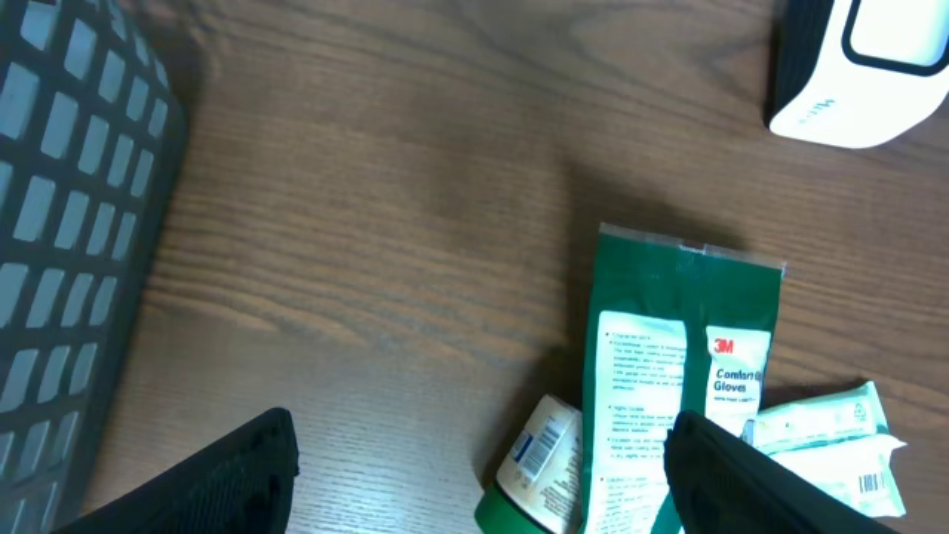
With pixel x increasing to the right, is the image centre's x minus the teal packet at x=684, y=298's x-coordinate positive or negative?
negative
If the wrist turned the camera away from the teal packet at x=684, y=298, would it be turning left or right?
left
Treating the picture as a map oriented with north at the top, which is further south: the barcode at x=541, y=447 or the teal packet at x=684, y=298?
the barcode
